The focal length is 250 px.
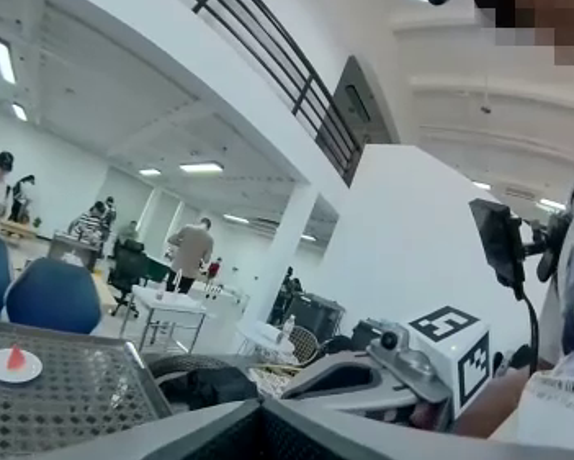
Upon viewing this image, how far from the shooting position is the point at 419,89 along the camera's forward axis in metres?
5.151

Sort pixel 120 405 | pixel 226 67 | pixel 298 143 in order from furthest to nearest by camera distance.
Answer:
pixel 298 143 → pixel 226 67 → pixel 120 405

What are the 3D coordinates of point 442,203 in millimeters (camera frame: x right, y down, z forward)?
(2027, -397, 3088)

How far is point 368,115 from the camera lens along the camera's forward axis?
6163mm

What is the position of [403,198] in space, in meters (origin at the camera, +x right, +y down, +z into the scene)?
(1.619, -0.466, 3.424)

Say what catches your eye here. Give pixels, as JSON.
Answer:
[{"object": "small watermelon slice", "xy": [17, 357]}]

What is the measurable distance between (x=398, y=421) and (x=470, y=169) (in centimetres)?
853.0

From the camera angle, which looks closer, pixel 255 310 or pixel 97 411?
pixel 97 411

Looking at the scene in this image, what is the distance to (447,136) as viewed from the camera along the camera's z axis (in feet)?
19.746

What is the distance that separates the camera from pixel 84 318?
0.866m

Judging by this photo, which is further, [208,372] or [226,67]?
[226,67]

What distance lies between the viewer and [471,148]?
5885mm

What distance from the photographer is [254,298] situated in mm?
2927

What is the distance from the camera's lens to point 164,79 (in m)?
2.319

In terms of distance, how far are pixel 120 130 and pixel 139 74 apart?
6.698ft

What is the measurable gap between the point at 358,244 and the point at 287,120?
192.2 centimetres

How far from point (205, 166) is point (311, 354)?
9.762 ft

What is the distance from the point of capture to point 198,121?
9.971 feet
